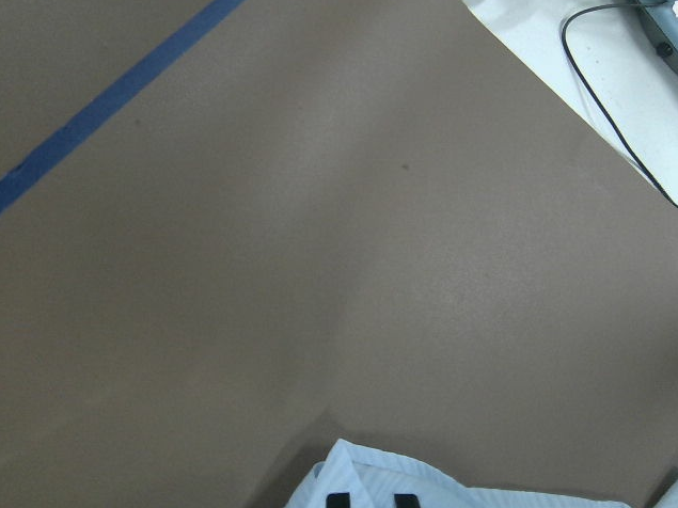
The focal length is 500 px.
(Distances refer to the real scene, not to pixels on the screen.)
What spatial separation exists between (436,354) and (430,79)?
0.15 meters

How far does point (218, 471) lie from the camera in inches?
7.66

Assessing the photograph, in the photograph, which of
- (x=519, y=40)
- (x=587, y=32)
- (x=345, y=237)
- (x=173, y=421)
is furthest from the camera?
(x=587, y=32)

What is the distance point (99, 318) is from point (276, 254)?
0.249ft

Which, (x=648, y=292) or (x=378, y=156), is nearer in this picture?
(x=378, y=156)

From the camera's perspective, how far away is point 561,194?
11.66 inches

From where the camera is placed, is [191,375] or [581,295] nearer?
[191,375]

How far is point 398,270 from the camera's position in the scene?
0.803 feet

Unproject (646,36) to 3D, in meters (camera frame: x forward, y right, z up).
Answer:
(0.535, 0.333, 0.235)

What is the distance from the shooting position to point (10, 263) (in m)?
0.19

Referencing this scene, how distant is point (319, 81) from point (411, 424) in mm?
174

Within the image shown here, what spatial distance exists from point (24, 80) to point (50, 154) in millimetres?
34

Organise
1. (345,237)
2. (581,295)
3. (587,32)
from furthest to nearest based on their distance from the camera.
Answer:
(587,32) → (581,295) → (345,237)

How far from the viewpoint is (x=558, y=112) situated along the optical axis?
1.023 feet

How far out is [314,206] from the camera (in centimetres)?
23.7

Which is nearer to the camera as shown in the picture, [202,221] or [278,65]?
[202,221]

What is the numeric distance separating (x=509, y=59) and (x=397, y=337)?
0.19 metres

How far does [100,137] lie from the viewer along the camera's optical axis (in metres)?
0.21

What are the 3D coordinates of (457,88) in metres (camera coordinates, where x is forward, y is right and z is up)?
(0.287, 0.068, 0.096)

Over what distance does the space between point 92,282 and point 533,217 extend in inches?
8.99

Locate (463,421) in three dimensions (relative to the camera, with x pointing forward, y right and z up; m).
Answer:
(0.238, 0.060, -0.080)

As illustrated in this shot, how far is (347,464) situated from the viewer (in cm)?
20.0

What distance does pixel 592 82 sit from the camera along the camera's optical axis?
48.7cm
